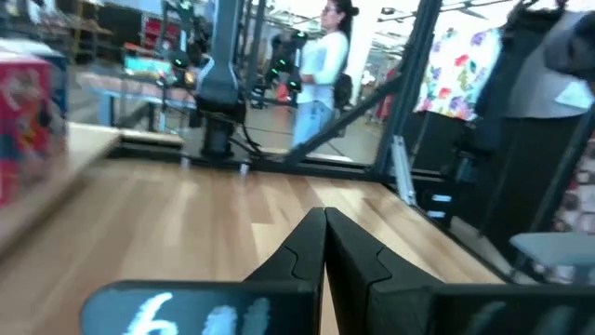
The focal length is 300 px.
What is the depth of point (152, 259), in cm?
29.9
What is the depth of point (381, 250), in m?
0.072
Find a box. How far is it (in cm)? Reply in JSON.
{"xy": [25, 154], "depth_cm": 27.7}
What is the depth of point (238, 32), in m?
0.494
